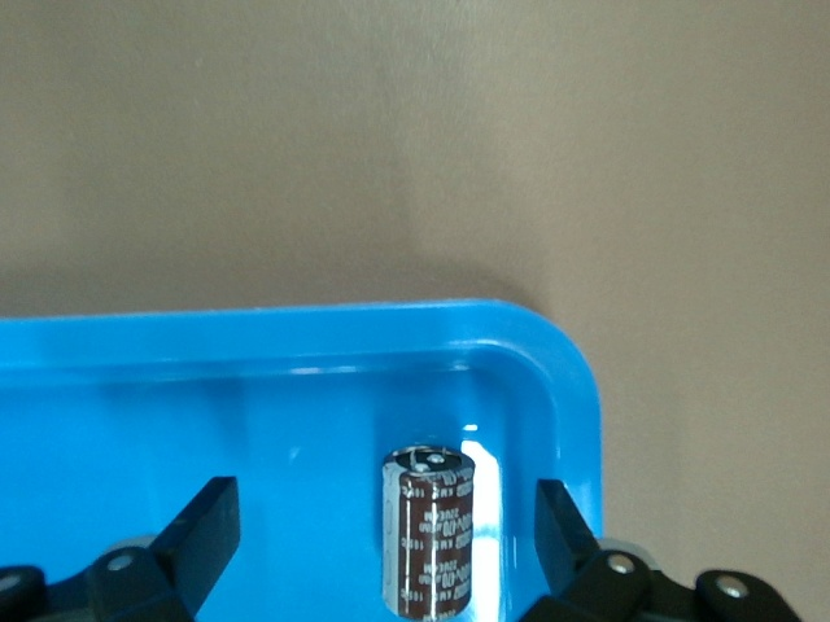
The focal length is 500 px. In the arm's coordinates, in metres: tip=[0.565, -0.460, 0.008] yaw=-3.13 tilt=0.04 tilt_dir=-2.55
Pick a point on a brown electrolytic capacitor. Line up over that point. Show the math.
Brown electrolytic capacitor: at (429, 533)
Where the gripper would land: (387, 506)
Error right in the image ≈ 0.013 m
Error up in the image ≈ -0.001 m
Image right, in the arm's axes = (cos(yaw), sin(yaw)) = (cos(-3.13), sin(-3.13)) = (-1.000, -0.012)
Image up, in the arm's axes = (-sin(yaw), cos(yaw)) = (0.012, -1.000)
Move = error right · image right + error up · image up = 0.013 · (-1.000, -0.012) + (-0.001) · (0.012, -1.000) = (-0.013, 0.001) m
Target = tip + move = (0.565, -0.460) + (-0.013, 0.001) = (0.552, -0.459) m
Distance to move = √((-0.013)² + 0.001²) = 0.013 m
Lined up to begin with (within 0.02 m)? 0.013 < 0.02, so yes
